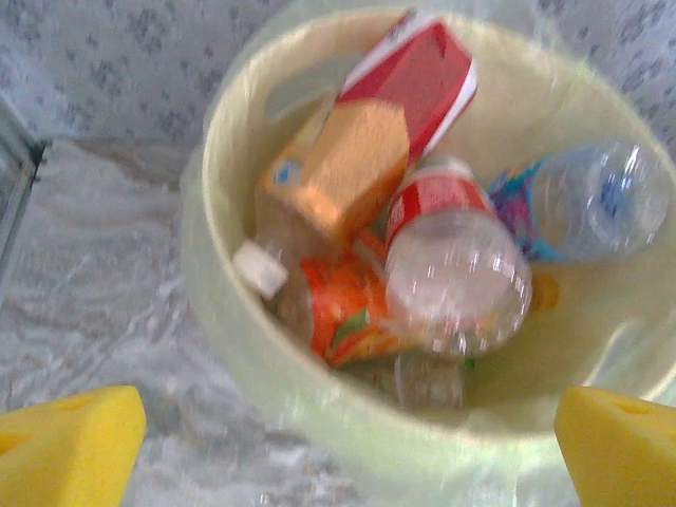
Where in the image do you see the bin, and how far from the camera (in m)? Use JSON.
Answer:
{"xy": [213, 226], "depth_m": 0.177}

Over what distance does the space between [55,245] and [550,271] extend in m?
0.509

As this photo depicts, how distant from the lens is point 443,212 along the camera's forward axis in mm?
192

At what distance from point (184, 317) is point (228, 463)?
15.7 cm

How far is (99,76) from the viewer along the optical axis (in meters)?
0.460

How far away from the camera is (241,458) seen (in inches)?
15.69

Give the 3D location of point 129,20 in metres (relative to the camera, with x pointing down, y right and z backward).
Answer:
(-0.232, -0.212, -0.406)

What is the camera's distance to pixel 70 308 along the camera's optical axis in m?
0.440

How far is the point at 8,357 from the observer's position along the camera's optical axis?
409mm

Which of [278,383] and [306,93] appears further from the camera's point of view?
[306,93]

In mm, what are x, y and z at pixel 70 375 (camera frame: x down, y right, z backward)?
(121, -273, -410)

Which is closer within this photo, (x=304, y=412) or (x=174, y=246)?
(x=304, y=412)

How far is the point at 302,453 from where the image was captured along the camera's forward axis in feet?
1.340

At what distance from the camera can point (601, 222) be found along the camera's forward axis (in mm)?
222

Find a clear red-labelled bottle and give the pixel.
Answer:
(456, 277)

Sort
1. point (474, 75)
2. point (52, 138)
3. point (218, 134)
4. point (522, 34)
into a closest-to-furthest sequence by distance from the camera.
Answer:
1. point (218, 134)
2. point (474, 75)
3. point (522, 34)
4. point (52, 138)

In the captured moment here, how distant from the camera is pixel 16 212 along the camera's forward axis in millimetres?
486

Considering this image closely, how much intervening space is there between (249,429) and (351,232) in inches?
10.96

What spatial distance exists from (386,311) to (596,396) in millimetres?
158
